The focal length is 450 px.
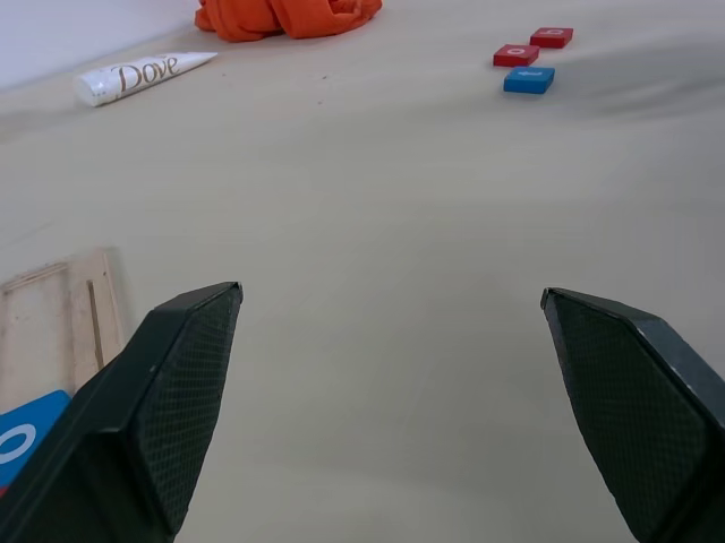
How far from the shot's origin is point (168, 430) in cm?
6.4

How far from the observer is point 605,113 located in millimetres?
274

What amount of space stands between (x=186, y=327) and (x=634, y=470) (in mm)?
74

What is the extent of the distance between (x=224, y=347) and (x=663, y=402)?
7.5 cm

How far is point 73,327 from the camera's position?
0.673ft

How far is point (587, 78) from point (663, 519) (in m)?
0.338

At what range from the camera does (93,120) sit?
0.438 m

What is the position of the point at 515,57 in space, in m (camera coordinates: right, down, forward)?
(0.124, -0.174, 0.352)

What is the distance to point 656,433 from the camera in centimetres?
6.4

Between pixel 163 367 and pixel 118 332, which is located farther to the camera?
pixel 118 332

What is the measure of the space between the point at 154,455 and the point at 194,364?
1.6 centimetres

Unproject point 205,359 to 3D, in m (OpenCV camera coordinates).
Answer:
(-0.027, 0.015, 0.077)

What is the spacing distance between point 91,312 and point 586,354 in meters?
0.212

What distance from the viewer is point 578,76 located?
1.078 ft

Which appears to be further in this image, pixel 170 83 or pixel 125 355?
pixel 170 83

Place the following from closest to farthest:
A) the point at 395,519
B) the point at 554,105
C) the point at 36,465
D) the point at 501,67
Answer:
the point at 36,465
the point at 395,519
the point at 554,105
the point at 501,67

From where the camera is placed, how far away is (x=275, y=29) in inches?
22.37

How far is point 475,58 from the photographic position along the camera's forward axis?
1.272ft

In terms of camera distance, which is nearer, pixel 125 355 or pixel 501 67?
pixel 125 355

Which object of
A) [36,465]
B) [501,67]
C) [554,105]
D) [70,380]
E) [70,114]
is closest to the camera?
[36,465]

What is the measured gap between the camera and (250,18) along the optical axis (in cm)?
54.1

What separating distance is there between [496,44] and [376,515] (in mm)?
423

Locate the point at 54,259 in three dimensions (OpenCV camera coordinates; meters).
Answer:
(-0.170, -0.008, 0.245)
